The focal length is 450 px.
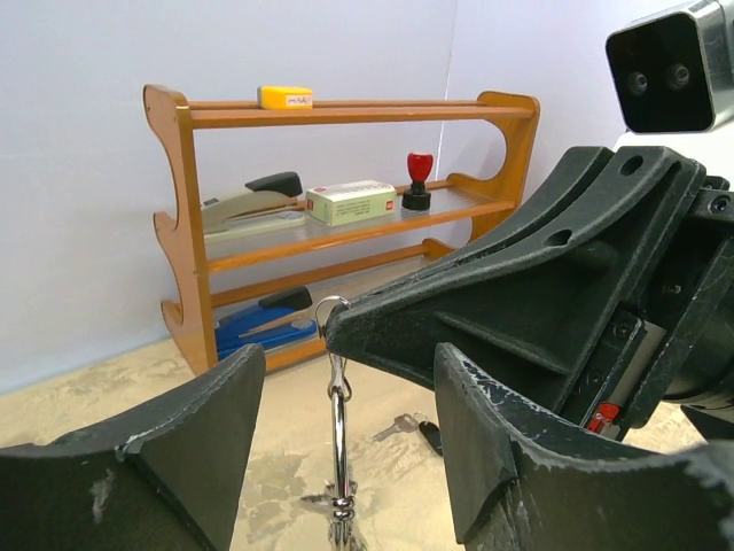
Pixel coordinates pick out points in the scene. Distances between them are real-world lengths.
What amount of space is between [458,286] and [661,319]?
6.6 centimetres

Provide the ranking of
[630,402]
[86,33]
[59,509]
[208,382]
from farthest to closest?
[86,33] > [630,402] > [208,382] > [59,509]

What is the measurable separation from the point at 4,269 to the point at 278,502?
0.378m

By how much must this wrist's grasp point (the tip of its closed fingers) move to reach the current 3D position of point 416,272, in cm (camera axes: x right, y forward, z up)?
(2.4, 0.9, 2.7)

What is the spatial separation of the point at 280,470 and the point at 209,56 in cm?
46.8

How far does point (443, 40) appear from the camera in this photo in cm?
76.8

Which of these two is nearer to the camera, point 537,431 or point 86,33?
point 537,431

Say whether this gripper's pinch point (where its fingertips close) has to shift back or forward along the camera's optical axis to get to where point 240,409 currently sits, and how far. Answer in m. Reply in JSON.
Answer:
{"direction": "back", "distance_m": 0.031}

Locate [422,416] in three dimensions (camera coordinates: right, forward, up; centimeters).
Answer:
(5.4, 48.1, -14.7)

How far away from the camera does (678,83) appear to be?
0.151 meters

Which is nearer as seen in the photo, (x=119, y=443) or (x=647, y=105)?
(x=119, y=443)

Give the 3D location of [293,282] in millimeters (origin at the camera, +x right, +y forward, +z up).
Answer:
(-125, 702, -6)

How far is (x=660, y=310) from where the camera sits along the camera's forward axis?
0.472ft

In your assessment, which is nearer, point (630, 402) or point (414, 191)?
point (630, 402)

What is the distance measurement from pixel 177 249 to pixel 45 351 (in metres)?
0.234

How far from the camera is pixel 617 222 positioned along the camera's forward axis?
145 millimetres

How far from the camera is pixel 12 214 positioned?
1.490 ft

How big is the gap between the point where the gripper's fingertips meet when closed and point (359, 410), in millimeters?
356

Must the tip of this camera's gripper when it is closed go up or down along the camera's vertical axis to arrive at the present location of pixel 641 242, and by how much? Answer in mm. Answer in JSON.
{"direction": "up", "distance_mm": 36}

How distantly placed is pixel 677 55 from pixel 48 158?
0.540 meters

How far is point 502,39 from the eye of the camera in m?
0.708

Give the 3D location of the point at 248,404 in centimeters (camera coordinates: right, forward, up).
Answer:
(-3.5, 12.5, -3.5)

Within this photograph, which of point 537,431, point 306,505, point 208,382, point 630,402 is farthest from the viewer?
point 306,505

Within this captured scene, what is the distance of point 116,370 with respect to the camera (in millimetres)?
517

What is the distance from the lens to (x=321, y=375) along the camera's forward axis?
533 millimetres

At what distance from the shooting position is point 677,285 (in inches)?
5.61

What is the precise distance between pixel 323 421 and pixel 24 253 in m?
0.368
